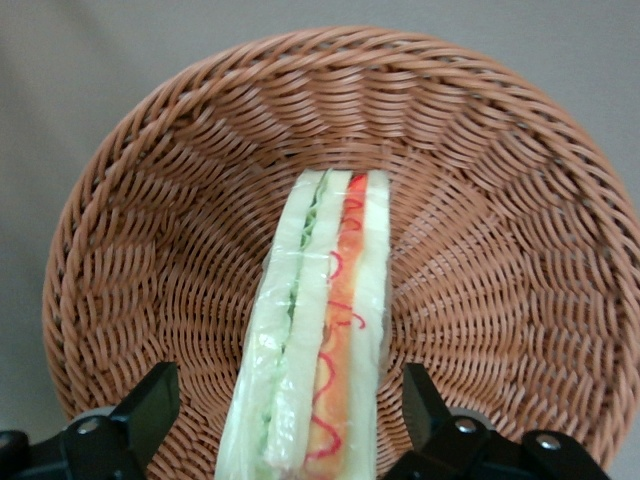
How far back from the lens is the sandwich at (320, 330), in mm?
I'd estimate 143 mm.

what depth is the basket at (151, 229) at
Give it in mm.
212 mm.

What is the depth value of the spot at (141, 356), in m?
I'd say 0.226 m.

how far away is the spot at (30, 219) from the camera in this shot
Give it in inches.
Close to 9.4 in.

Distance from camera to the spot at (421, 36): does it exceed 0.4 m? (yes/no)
no

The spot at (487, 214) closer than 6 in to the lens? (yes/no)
no

